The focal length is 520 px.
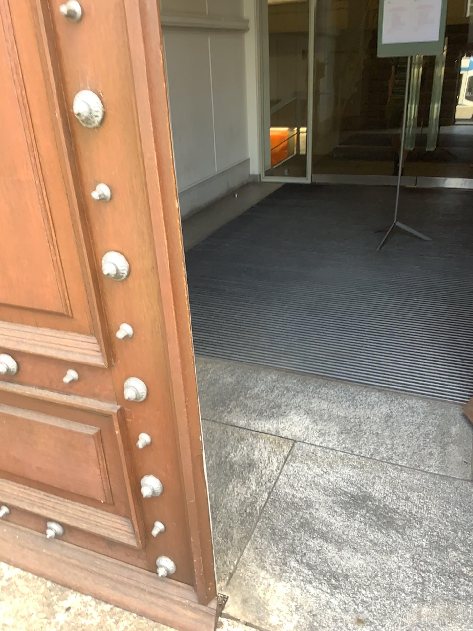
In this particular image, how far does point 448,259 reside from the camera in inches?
159

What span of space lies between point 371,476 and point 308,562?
1.54 feet

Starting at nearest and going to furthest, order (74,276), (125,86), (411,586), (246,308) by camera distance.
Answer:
(125,86) → (74,276) → (411,586) → (246,308)

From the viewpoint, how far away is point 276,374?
2.66m

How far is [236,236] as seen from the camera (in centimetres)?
472

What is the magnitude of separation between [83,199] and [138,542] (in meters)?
1.00

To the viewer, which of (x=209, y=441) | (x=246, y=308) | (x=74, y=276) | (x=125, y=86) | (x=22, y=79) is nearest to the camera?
(x=125, y=86)

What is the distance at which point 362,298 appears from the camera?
348 cm

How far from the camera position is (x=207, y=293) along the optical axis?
3.67 metres

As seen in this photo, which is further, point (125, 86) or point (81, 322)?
point (81, 322)

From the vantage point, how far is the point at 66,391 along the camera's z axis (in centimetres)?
135

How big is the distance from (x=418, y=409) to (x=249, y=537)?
3.39 feet

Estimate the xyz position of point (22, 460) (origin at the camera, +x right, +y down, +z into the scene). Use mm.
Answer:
(-640, 457, 1570)

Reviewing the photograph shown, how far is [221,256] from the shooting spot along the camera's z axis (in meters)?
4.31

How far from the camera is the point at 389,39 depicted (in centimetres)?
379

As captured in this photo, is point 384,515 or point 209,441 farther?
point 209,441

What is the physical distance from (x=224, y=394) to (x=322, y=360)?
0.60 m

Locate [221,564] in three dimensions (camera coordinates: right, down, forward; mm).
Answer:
(-44, 810, 1658)

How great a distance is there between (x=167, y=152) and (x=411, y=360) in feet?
7.08

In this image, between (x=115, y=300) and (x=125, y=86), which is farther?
(x=115, y=300)

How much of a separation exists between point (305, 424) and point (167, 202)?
156cm

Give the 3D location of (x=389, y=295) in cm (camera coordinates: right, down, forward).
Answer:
(103, -9, 349)

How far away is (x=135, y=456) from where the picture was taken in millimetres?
1351
